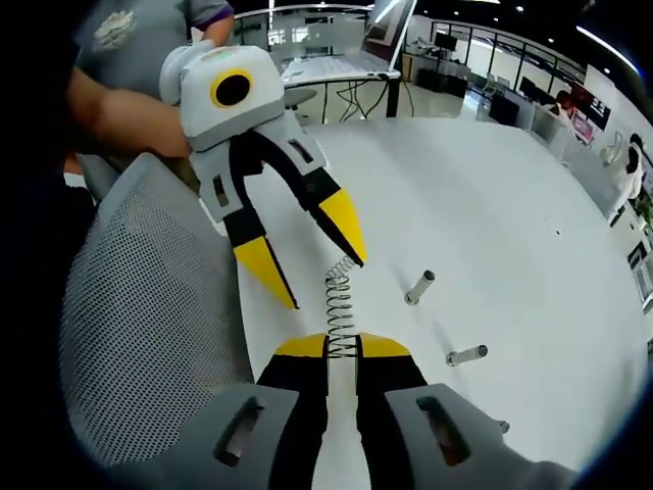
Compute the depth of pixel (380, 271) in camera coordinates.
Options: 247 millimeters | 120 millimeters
247 millimeters

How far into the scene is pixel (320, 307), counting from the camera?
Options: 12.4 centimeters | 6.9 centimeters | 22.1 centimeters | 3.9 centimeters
22.1 centimeters

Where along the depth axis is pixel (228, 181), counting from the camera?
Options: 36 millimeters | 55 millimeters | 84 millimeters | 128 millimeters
128 millimeters

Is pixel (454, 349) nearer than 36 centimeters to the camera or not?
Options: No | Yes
Yes

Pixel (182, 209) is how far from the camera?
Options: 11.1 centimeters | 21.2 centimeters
21.2 centimeters

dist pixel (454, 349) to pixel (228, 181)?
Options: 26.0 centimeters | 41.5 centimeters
26.0 centimeters

